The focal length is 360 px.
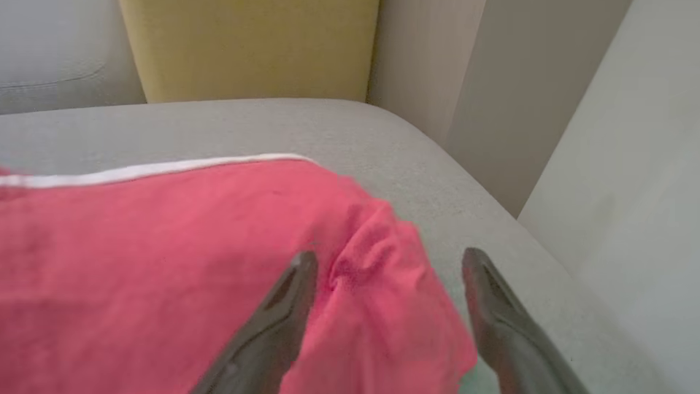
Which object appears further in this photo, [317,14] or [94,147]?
[317,14]

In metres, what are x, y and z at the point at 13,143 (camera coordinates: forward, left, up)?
(0.276, 0.241, 0.038)

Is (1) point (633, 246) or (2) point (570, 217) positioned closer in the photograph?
(1) point (633, 246)

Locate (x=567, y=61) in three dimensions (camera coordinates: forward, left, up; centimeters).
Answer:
(45.2, -27.9, 17.5)

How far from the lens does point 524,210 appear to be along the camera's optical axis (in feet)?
2.12

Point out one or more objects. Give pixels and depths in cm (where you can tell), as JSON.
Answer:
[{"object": "pale wall", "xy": [684, 159], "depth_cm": 40.7}, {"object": "garment", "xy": [135, 292]}]

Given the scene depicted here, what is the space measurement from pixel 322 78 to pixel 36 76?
0.34 m

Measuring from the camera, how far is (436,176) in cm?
33.2

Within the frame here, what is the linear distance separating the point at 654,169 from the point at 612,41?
0.18m

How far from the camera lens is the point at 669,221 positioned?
16.84 inches

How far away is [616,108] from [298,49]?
1.436ft

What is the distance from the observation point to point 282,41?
0.47 meters

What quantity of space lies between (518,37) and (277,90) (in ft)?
0.99

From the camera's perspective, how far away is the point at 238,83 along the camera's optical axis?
481 millimetres

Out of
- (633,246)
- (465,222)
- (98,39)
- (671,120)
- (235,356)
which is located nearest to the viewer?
(235,356)

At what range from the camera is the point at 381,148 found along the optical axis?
1.171 feet

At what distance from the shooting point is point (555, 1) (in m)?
0.39

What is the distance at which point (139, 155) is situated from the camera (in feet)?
0.92
